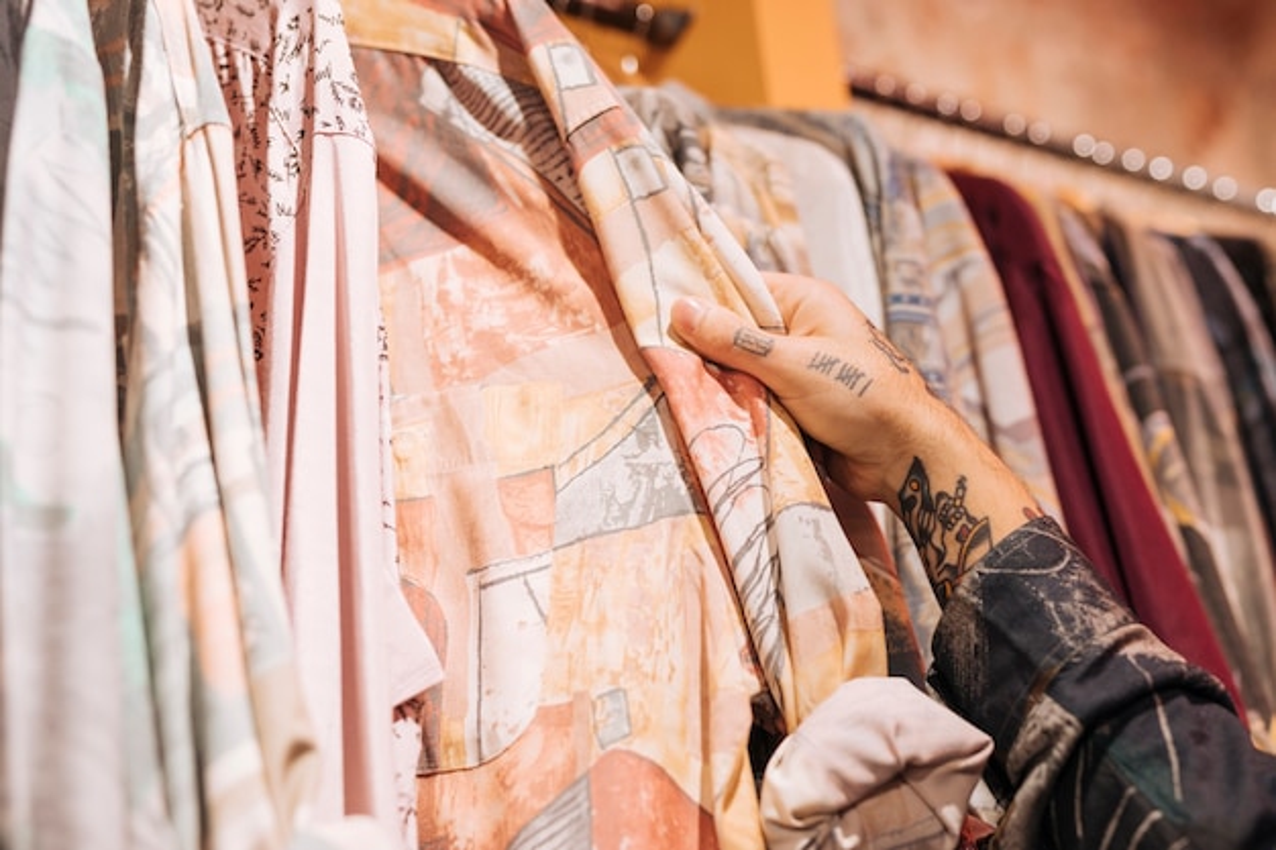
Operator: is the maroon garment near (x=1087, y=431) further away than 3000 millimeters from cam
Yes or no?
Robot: no
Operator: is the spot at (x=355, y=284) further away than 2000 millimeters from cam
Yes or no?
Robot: no
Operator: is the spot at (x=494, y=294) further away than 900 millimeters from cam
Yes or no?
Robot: yes
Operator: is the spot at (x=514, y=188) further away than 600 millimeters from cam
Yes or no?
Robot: yes
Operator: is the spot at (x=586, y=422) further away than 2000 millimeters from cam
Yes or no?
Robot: no
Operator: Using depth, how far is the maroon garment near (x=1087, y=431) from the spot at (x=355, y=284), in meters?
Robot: Around 0.704 meters, point to point.
